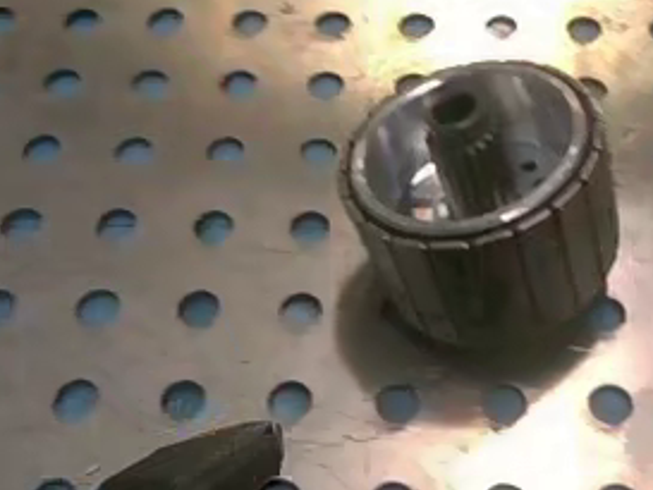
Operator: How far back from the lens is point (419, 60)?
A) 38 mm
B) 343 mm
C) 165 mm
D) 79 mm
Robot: C
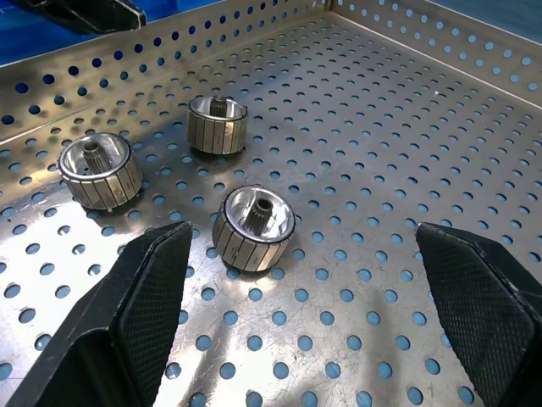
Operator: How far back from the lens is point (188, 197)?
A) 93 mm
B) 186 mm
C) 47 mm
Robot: B
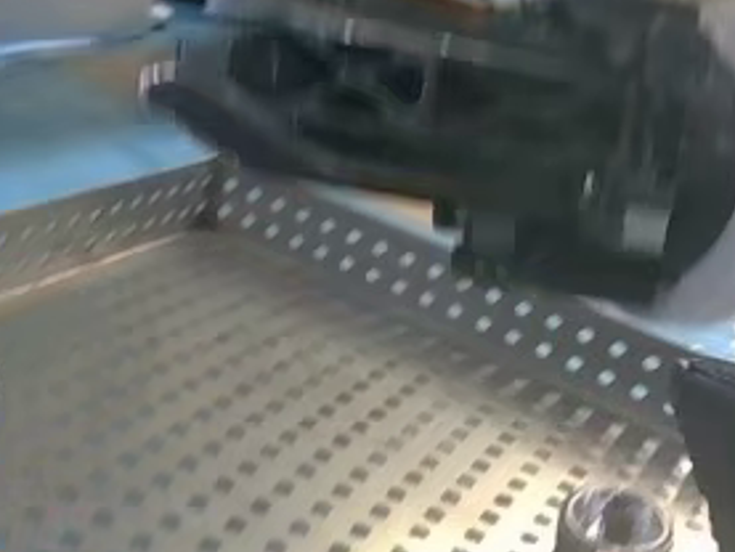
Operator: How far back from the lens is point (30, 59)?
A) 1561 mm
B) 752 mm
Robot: B
